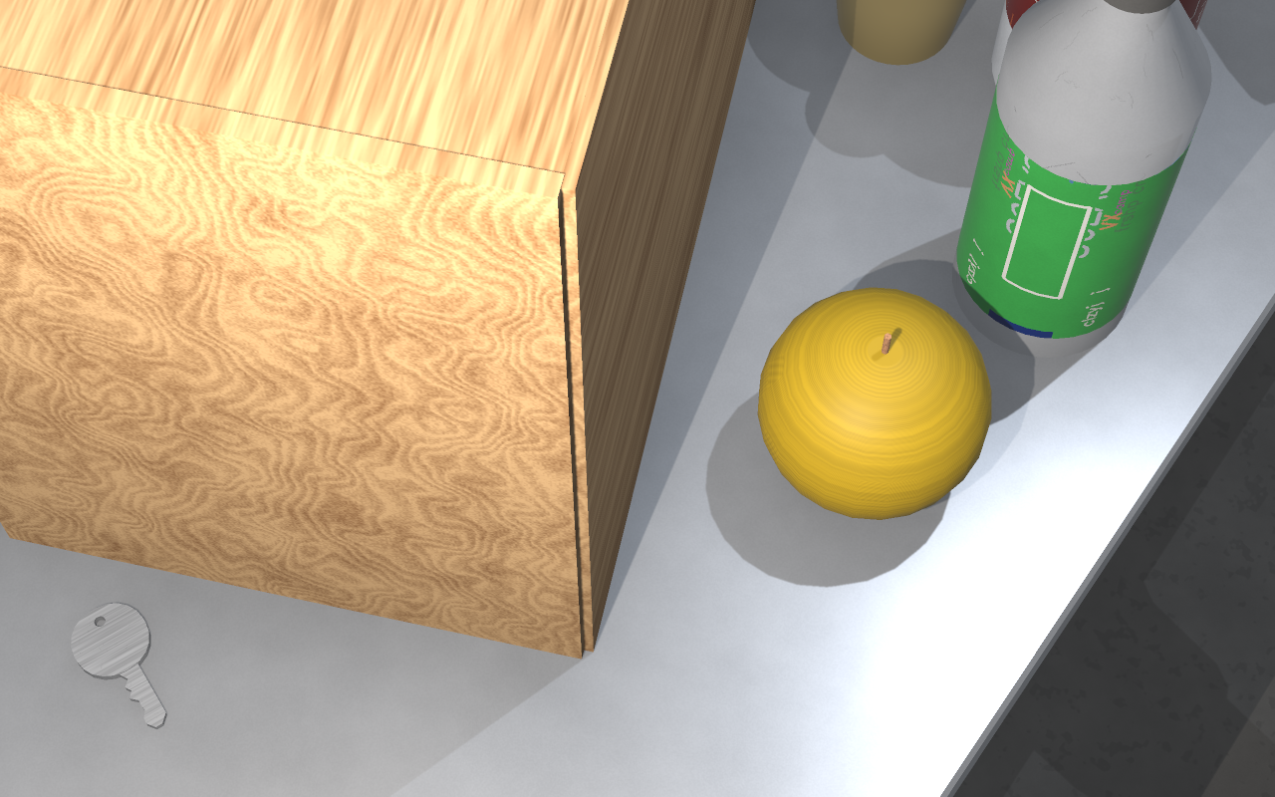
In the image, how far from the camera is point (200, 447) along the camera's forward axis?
2.325 ft

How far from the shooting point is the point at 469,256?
0.565m

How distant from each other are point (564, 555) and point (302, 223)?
0.188 meters

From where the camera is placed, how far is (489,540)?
2.370 ft

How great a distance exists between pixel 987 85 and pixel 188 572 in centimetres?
37.8

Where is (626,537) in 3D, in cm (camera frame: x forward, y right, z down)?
(82.1, -0.4, 5.1)

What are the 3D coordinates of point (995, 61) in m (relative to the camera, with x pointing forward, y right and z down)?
(0.912, 0.147, -0.138)

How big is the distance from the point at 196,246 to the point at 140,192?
2.5 cm

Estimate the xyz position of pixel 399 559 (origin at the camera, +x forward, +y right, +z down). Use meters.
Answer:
(0.754, -0.080, 0.055)

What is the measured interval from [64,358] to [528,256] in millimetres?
187

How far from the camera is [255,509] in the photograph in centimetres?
74.4

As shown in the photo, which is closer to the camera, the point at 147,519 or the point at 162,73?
the point at 162,73

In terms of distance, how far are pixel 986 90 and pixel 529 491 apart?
0.332 meters

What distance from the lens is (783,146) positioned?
90.2cm

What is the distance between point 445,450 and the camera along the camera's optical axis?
0.670 metres

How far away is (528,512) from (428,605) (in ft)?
0.342

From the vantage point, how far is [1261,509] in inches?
60.40

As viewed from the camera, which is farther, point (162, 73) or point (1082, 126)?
point (1082, 126)

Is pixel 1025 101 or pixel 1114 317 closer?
pixel 1025 101

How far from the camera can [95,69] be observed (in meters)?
0.550

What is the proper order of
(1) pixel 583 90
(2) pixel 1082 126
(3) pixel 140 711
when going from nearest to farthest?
(1) pixel 583 90, (2) pixel 1082 126, (3) pixel 140 711

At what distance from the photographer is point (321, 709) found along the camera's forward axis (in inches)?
31.06

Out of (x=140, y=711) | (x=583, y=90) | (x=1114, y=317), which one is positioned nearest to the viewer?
(x=583, y=90)
